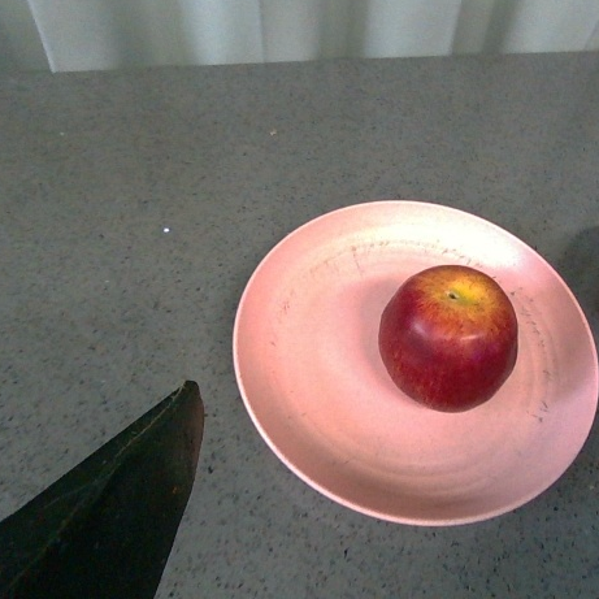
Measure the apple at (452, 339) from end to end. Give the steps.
Actual span ≈ 7.7 cm
Edges: (399, 287), (500, 387)
Apparent span = √((500 - 399)² + (387 - 287)²) = 142 px
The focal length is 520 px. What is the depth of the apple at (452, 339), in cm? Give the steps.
Depth = focal length × actual span / apparent span = 520 × 7.7 / 142 = 28.2 cm
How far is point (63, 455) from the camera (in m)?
0.287
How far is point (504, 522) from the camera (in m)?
0.284
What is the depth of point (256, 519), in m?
0.275
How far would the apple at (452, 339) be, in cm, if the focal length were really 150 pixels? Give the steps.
Depth = focal length × actual span / apparent span = 150 × 7.7 / 142 = 8.1 cm
